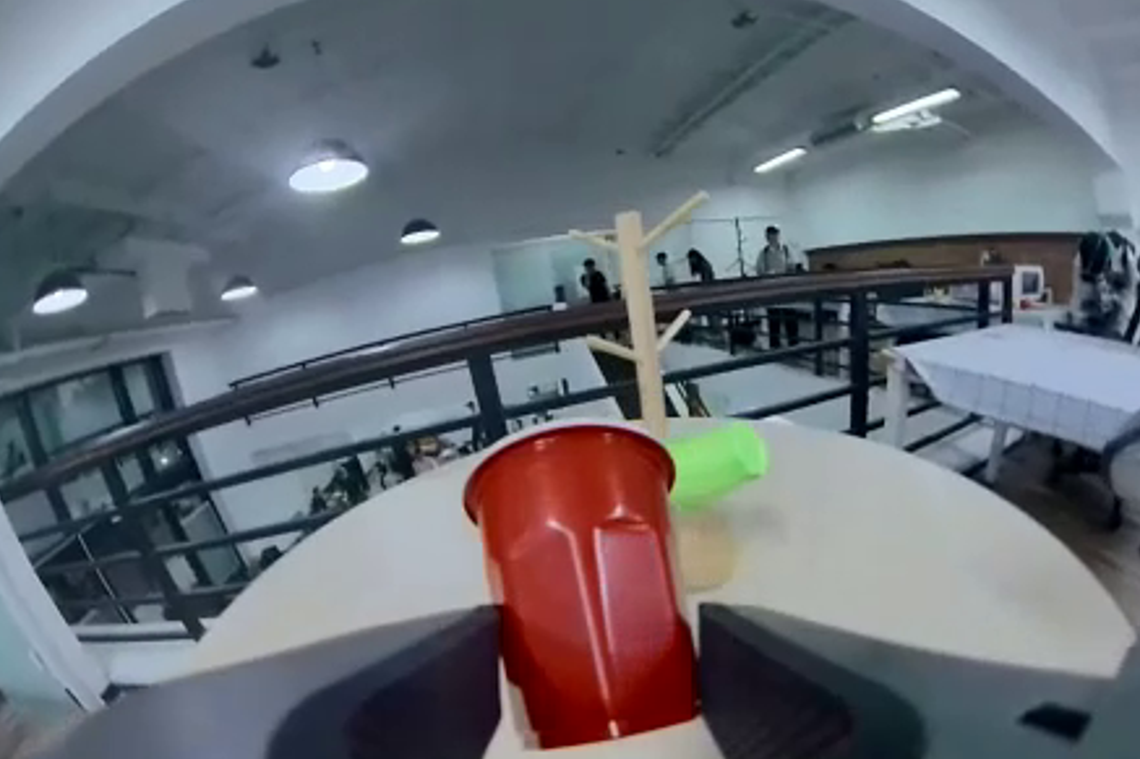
Q1. Does a 9 centimetres opening suffice to grasp the red cup seen at (585, 577) across its width?
A1. yes

